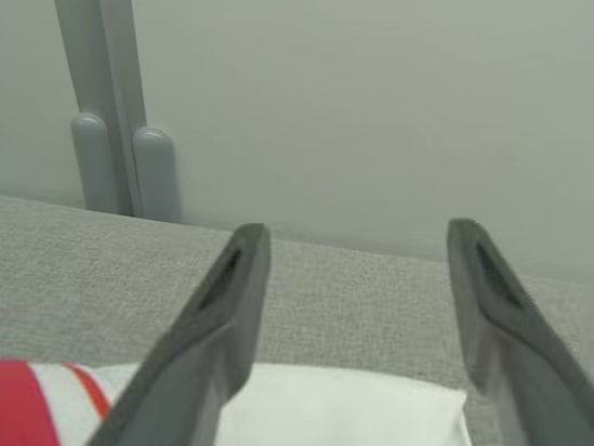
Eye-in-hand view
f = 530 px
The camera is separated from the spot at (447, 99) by 48 centimeters.
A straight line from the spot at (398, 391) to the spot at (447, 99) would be 34 centimeters long.
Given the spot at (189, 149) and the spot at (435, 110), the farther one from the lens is the spot at (189, 149).
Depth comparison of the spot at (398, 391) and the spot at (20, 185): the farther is the spot at (20, 185).
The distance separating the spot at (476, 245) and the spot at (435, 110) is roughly 42 centimeters.
